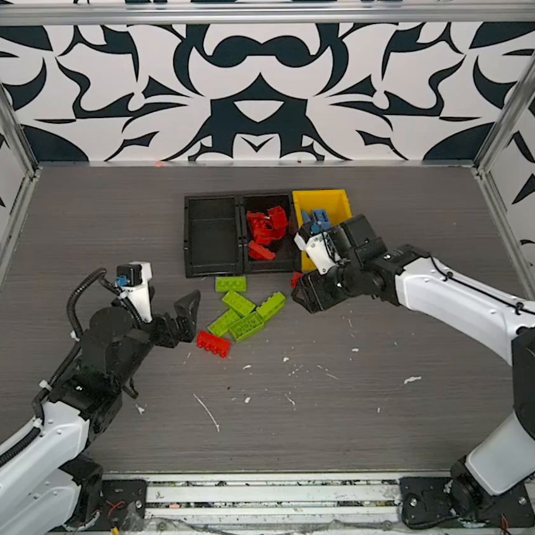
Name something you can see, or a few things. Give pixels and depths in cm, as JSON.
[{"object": "green lego long", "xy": [224, 323], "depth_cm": 95.3}, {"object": "green lego 2x4", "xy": [244, 306], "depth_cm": 96.6}, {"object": "red lego small", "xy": [220, 347], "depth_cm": 91.4}, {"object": "green lego upside down", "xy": [244, 328], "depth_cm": 92.9}, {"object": "green lego flat top", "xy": [223, 285], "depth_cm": 101.4}]
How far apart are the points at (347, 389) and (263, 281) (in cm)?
26.8
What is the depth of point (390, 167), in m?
1.273
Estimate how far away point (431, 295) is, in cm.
59.8
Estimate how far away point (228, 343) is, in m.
0.922
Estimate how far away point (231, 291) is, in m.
0.984
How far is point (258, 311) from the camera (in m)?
0.949
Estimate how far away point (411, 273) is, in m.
0.622
